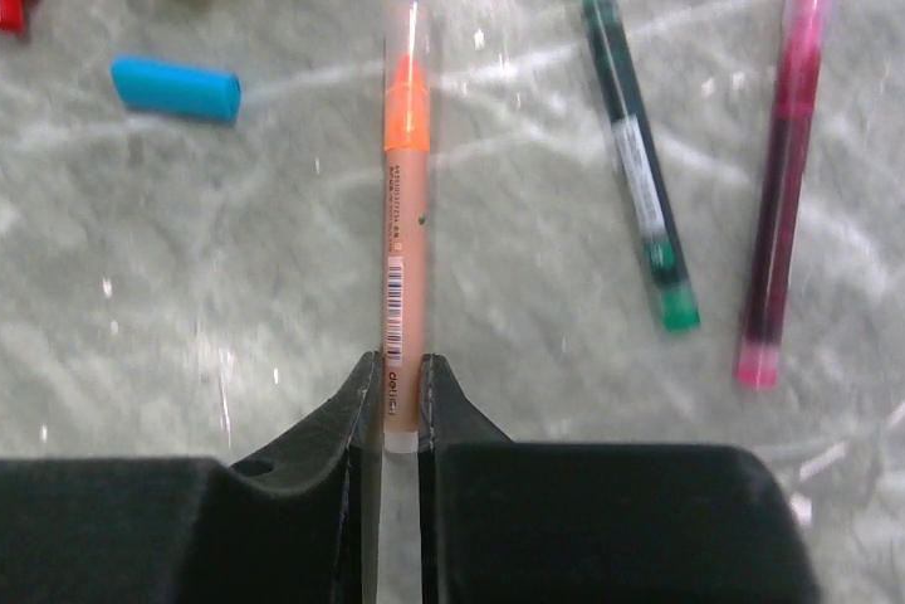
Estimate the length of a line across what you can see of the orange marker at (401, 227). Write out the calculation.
Real span ≈ 1.1 cm
Edge pixels: (384, 227), (426, 227)
Apparent span = 426 - 384 = 42 px
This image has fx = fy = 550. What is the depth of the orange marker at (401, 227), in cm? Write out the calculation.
Distance = focal length * real span / apparent span = 550 * 1.1 / 42 = 14.4 cm
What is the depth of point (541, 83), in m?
0.154
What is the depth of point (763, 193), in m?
0.152
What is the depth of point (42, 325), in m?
0.152
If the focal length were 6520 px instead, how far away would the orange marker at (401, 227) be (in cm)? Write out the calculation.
Distance = focal length * real span / apparent span = 6520 * 1.1 / 42 = 170.8 cm
